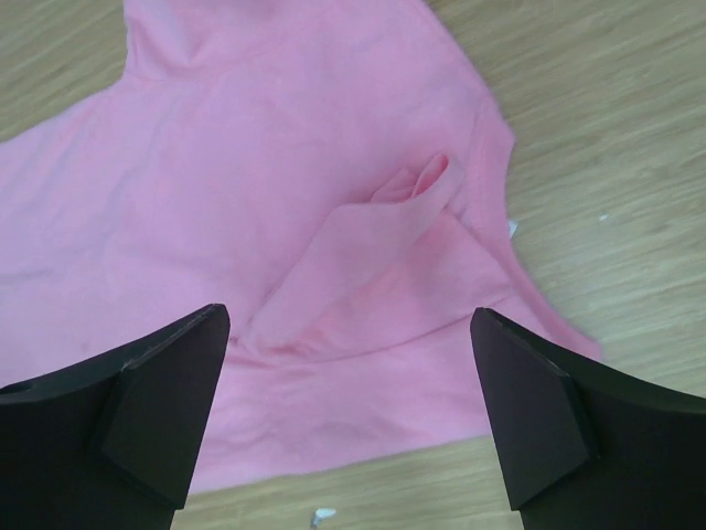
How far am I from the small white scrap at (322, 513), measured at the fingertips? 248 mm
Is the pink cloth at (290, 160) less than 100 mm from the gripper's fingertips? (yes/no) no
